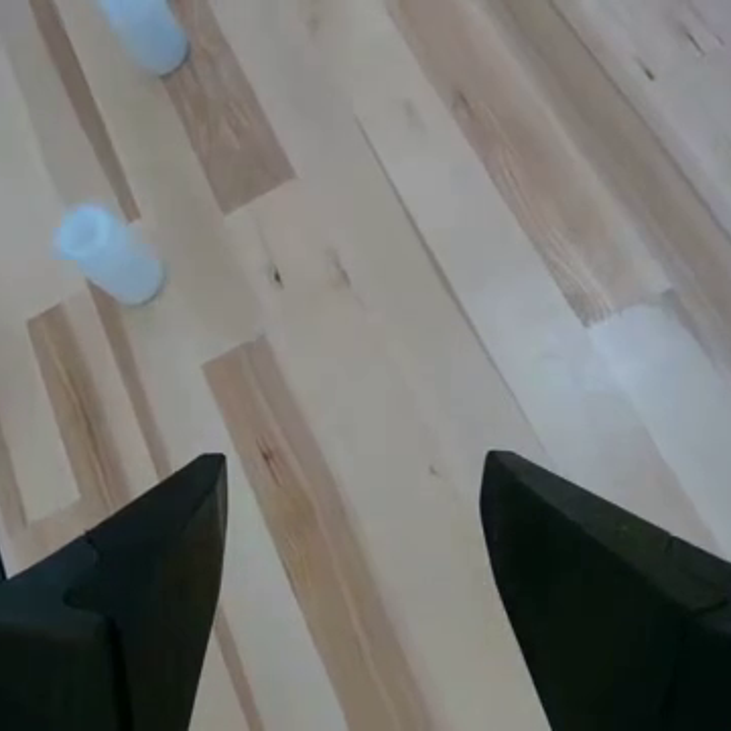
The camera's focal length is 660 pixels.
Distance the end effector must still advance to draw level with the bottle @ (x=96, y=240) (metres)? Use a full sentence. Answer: The remaining forward travel before the fingers are even with the bottle @ (x=96, y=240) is 0.218 metres.
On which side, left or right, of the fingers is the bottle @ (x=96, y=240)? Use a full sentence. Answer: Horizontally, the bottle @ (x=96, y=240) is offset from the gripper to the left.
